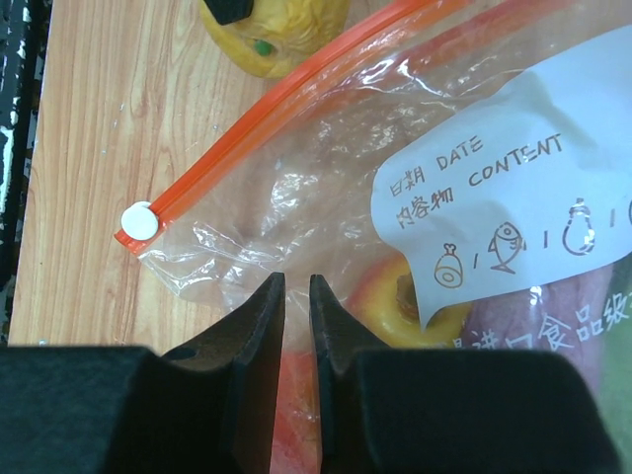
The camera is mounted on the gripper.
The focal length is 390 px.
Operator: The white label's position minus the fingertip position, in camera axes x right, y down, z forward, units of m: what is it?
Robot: (0.055, -0.028, -0.053)
